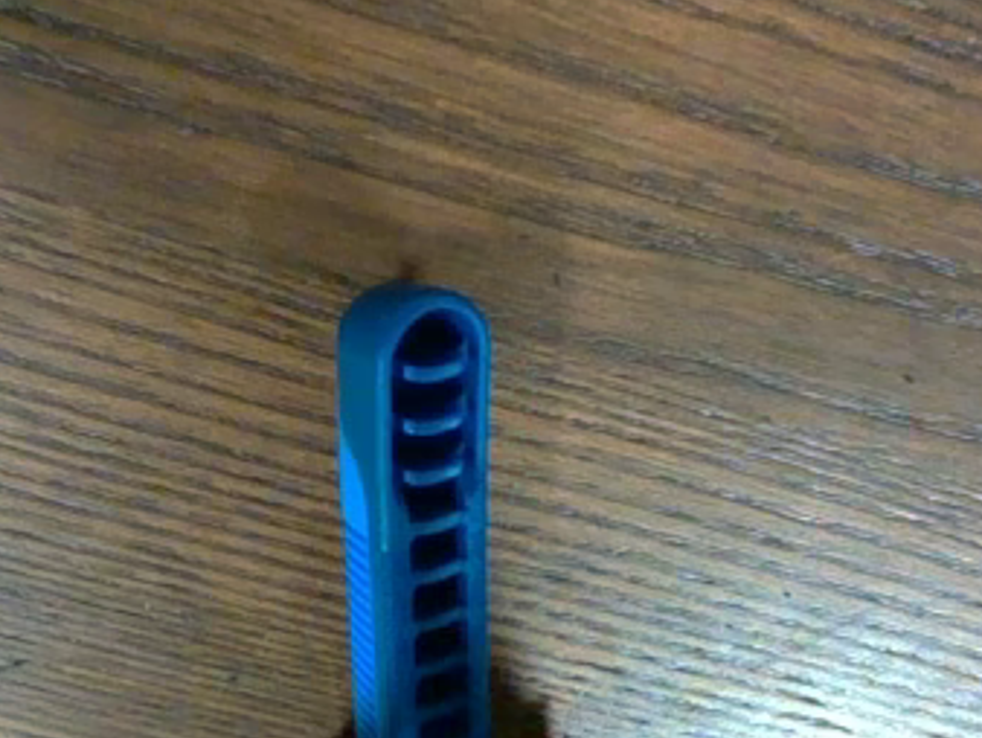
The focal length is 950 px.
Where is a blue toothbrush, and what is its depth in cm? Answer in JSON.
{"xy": [416, 335], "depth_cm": 7.8}
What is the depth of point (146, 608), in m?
0.09
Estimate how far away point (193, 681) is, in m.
0.09
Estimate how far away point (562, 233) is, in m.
0.08
